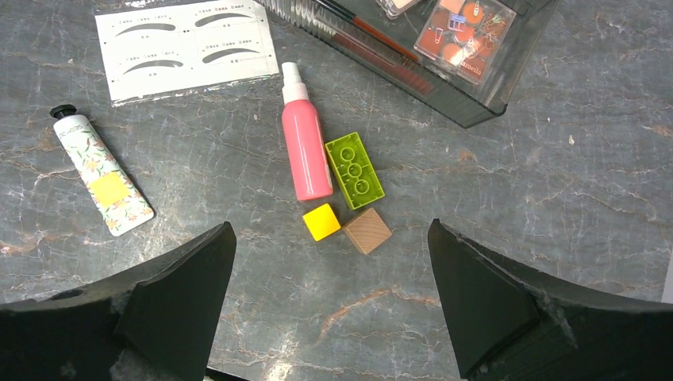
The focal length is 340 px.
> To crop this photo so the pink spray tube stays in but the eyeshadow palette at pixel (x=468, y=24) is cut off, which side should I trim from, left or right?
right
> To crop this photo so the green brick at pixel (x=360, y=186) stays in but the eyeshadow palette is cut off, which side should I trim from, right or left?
right
